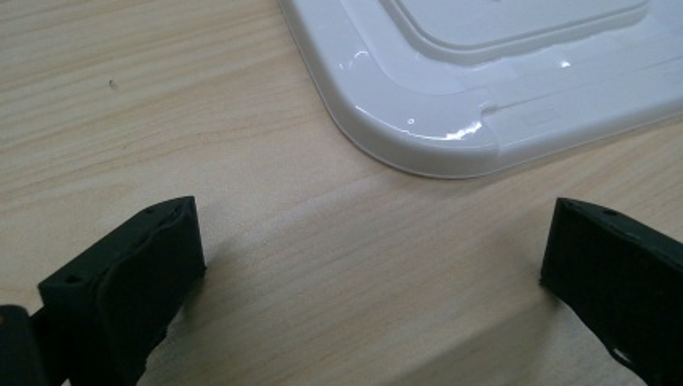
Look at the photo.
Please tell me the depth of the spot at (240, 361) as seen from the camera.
8.7 cm
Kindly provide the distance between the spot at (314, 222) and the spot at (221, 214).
2.8 cm
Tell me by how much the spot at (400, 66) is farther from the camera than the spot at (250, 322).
2.9 cm
